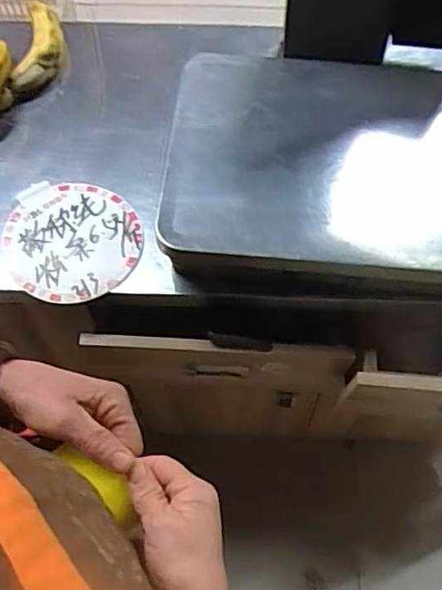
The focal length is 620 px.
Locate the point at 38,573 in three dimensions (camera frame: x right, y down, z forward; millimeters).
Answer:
(-89, 137, 297)

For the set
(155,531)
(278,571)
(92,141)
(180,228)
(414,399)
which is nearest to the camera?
(155,531)

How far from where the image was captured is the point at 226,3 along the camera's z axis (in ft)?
8.20

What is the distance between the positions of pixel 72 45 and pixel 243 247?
50.4 centimetres

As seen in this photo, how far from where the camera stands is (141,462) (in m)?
0.45

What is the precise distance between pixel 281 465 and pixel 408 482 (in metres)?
0.32

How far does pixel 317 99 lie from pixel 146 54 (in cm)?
29.0

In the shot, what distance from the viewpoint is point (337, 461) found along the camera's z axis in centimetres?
147.5

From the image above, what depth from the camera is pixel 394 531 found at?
1.42 metres

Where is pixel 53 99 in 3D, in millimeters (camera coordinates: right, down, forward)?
(-239, -278, 926)

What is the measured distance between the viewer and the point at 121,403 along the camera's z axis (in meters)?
0.47

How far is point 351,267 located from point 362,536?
972 millimetres

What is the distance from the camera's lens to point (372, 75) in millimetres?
817

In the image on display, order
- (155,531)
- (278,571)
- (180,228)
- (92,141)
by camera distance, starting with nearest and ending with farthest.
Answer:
(155,531) → (180,228) → (92,141) → (278,571)

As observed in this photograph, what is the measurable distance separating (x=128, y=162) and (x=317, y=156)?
0.26 meters

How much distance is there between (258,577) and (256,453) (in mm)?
281

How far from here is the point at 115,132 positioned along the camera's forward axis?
0.89 meters

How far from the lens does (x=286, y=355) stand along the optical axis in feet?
2.60

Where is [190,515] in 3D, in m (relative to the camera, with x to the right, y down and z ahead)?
(-0.021, 0.152, 0.416)

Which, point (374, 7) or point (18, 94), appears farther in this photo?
point (18, 94)

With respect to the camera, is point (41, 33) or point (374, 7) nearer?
point (374, 7)

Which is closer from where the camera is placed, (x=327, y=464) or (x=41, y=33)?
(x=41, y=33)

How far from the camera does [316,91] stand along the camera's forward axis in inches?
31.74
